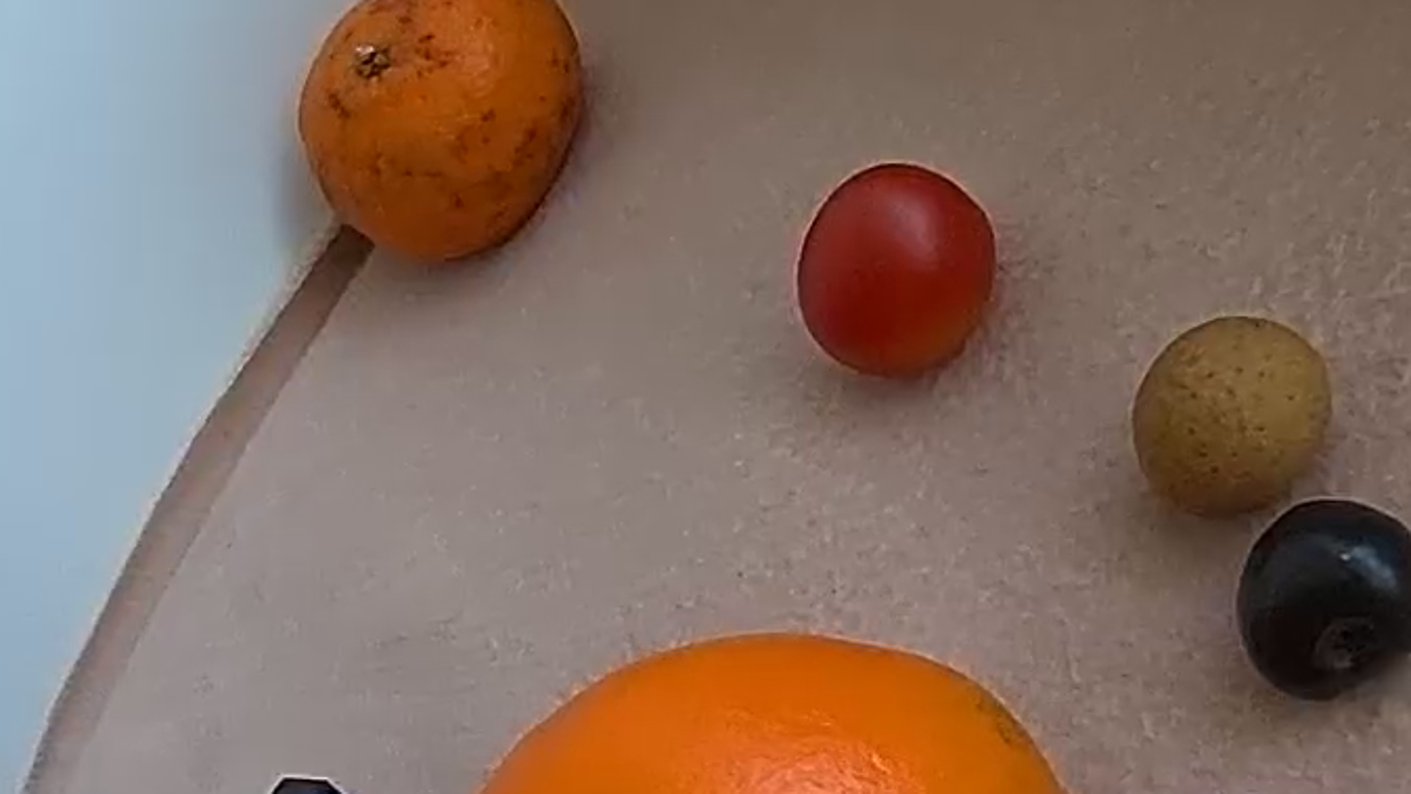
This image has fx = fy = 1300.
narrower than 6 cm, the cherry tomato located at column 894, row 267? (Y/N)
Y
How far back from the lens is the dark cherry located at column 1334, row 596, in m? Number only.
0.141
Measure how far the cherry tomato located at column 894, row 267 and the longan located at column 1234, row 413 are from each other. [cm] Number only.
5.9
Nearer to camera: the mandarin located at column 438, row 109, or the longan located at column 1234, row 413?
longan
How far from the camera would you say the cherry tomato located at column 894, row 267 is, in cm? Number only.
19.4
